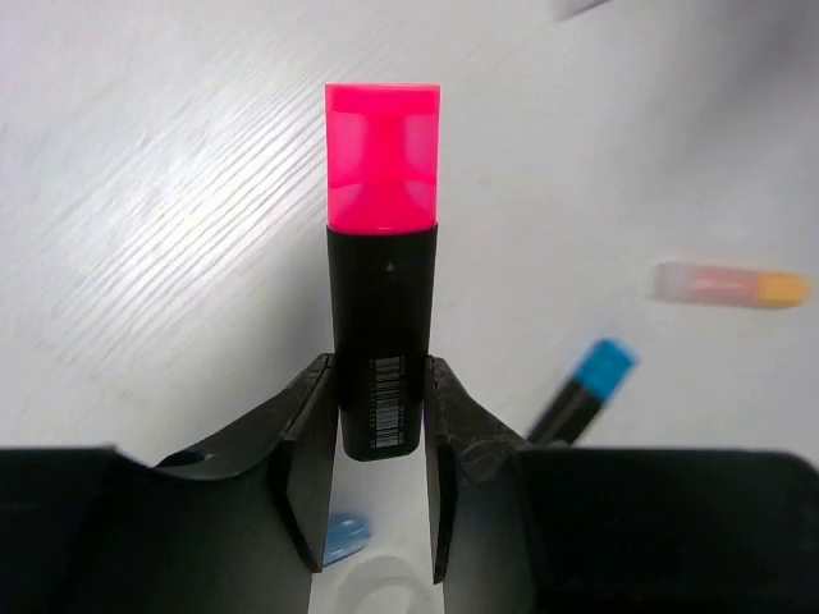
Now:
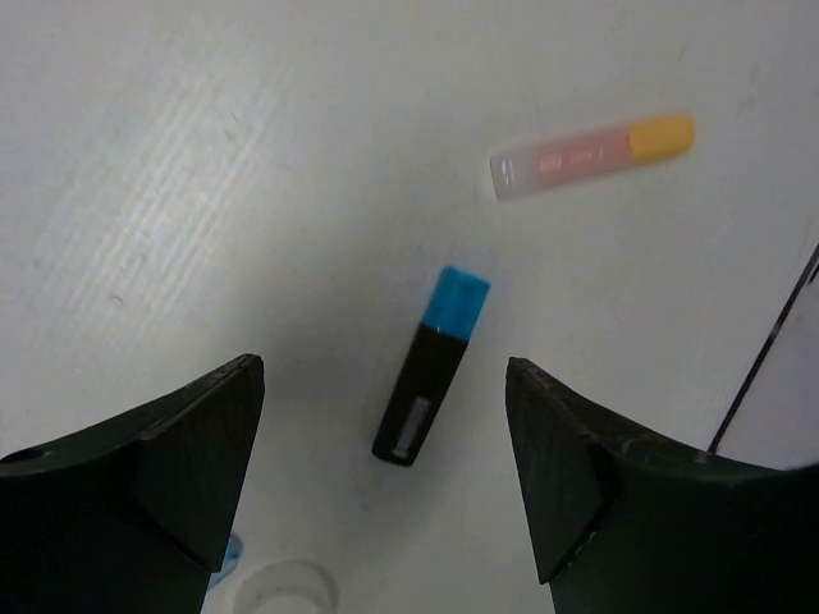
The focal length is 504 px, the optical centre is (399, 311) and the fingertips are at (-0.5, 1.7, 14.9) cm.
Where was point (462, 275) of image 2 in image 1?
[615, 351]
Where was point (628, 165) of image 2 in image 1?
[751, 303]
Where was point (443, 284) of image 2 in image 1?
[598, 353]
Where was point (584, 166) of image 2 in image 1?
[723, 293]
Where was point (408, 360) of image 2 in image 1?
[555, 404]
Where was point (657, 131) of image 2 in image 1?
[780, 284]
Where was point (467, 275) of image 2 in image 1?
[619, 352]
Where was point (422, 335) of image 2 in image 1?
[570, 390]
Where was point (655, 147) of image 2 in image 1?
[775, 297]
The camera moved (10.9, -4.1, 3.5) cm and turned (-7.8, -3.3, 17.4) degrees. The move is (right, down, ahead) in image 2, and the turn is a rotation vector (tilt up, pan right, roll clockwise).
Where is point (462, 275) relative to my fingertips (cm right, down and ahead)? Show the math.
Same point in image 1: (615, 351)
Lens distortion: small
With the camera's turn undone = (615, 351) rotated by (7.8, 3.3, -17.4) degrees = (643, 210)
Parallax in x = 643 - 462 = 181 px
Pixels from centre = 643 - 399 = 244 px
Depth = (focal length * move right - pixels from centre * move ahead) / parallax = (504 * 10.9 - 244 * 3.5) / 181 = (5493.6 - 854) / 181 = 4639.6 / 181 = 25.6 cm
Right of the camera = (x - centre x) * depth / focal length = (462 - 399) * 25.6 / 504 = 3.2 cm
Down from the camera = (y - centre y) * depth / focal length = (275 - 311) * 25.6 / 504 = -1.8 cm
Offset = (right, down, depth) - fingertips = (3.2, -1.8, 25.6) - (-0.5, 1.7, 14.9) = (3.7, -3.5, 10.7) cm
Between the fingers? no
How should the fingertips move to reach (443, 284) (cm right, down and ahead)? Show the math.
Same point in image 1: (598, 353)
Lens distortion: small
With the camera's turn undone = (598, 353) rotated by (7.8, 3.3, -17.4) degrees = (626, 218)
Parallax in x = 626 - 443 = 183 px
Pixels from centre = 626 - 399 = 227 px
Depth = (focal length * move right - pixels from centre * move ahead) / parallax = (504 * 10.9 - 227 * 3.5) / 183 = (5493.6 - 794.5) / 183 = 4699.1 / 183 = 25.7 cm
Right of the camera = (x - centre x) * depth / focal length = (443 - 399) * 25.7 / 504 = 2.2 cm
Down from the camera = (y - centre y) * depth / focal length = (284 - 311) * 25.7 / 504 = -1.4 cm
Offset = (right, down, depth) - fingertips = (2.2, -1.4, 25.7) - (-0.5, 1.7, 14.9) = (2.7, -3.1, 10.8) cm
Between the fingers? no
